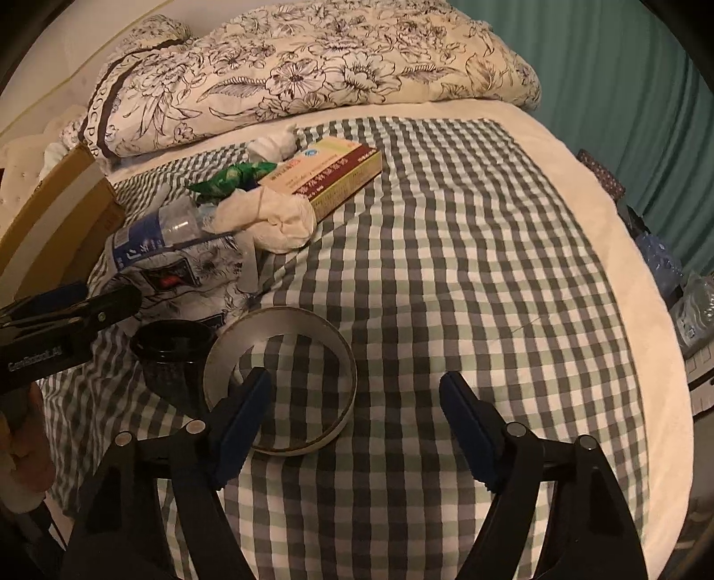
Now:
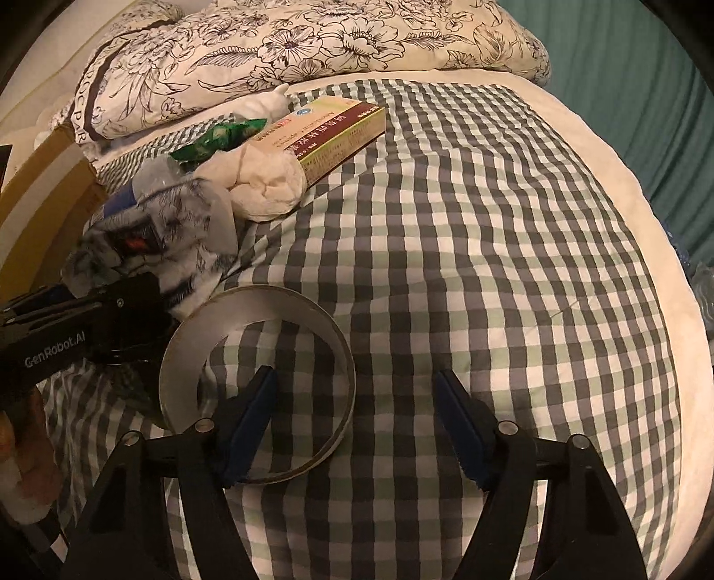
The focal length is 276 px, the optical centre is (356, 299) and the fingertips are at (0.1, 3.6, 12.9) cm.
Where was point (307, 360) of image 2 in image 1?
[318, 365]
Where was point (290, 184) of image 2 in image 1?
[304, 223]
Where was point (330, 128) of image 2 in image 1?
[334, 171]
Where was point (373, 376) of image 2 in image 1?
[369, 377]
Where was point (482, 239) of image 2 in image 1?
[458, 269]
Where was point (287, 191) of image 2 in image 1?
[301, 228]
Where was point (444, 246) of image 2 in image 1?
[426, 276]
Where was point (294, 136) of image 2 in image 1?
[304, 177]
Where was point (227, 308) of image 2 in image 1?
[256, 324]
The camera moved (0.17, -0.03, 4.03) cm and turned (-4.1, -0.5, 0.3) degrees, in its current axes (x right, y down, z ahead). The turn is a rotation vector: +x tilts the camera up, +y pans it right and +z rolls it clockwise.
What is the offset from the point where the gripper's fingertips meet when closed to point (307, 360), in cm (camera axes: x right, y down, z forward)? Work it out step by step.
Same point in image 1: (318, 365)
Lens distortion: small
Without the rotation = (318, 365) rotated by (4.1, 0.5, -0.3) degrees = (321, 345)
Shift in y = 345 - 360 = -15 px
Pixels from centre = 345 - 299 = 46 px
Depth = (focal length * move down - pixels from centre * move ahead) / shift = (276 * (-0.03) - 46 * 4.03) / (-15) = (-8.28 - 185.38) / (-15) = -193.66 / (-15) = 12.9 cm
Right of the camera = (x - centre x) * depth / focal length = (307 - 356) * 12.9 / 276 = -2.3 cm
Down from the camera = (y - centre y) * depth / focal length = (360 - 299) * 12.9 / 276 = 2.9 cm
From the fingertips = (right, down, depth) - fingertips = (-2.3, 2.9, 12.9) - (0.1, 3.6, 12.9) = (-2.4, -0.7, 0.0) cm
If I closed now, would that point be between the fingertips? maybe
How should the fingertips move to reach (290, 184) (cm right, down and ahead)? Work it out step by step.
Same point in image 1: (304, 223)
Lens distortion: too large to triangulate
Depth by eye ~ 15.1 cm
Right of the camera ~ -4.0 cm
Down from the camera ~ -6.9 cm
From the fingertips = (right, down, depth) - fingertips = (-4.0, -6.9, 15.1) - (0.1, 3.6, 12.9) = (-4.1, -10.5, 2.2) cm
If I closed now, would that point be between the fingertips? no
